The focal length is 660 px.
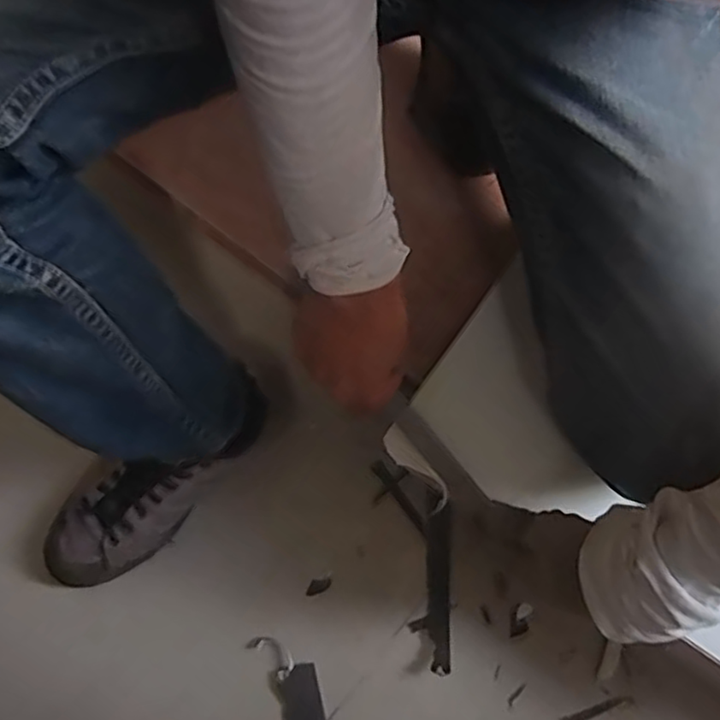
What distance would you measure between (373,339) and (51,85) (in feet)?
0.799

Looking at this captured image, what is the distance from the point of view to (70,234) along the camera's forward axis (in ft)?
1.136

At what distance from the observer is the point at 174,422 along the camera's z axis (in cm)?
51.5

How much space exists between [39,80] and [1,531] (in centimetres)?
50.3

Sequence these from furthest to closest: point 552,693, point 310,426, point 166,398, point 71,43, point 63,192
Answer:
1. point 310,426
2. point 552,693
3. point 166,398
4. point 63,192
5. point 71,43

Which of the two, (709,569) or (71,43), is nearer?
(71,43)

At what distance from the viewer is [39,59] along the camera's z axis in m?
0.278

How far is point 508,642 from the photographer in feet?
1.981

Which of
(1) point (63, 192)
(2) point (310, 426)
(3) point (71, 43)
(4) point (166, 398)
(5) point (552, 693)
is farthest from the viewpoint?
(2) point (310, 426)

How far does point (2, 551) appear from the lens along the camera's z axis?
63.4 cm

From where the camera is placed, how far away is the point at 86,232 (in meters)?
0.354

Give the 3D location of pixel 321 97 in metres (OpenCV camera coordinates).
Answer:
(-0.019, -0.130, 0.327)

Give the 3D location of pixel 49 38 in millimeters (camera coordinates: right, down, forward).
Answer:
(-131, -135, 276)

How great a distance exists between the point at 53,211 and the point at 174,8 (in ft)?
0.383

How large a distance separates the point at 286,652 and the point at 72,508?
0.772 ft

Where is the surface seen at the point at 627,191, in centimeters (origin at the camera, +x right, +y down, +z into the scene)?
(15.8, -10.0, 38.9)

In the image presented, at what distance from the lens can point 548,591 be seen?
0.436 m

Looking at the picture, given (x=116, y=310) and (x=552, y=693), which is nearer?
(x=116, y=310)

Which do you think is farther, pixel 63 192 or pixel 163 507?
pixel 163 507

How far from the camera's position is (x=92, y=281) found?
1.194 ft

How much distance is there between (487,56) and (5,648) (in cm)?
64.4

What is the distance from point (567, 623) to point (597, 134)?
0.445 metres

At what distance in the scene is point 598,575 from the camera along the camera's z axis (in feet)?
1.303
